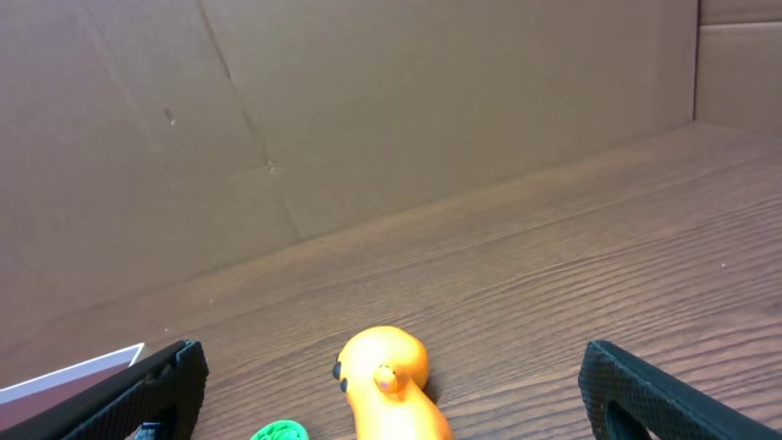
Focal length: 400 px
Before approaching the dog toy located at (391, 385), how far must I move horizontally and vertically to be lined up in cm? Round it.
right 0 and down 12
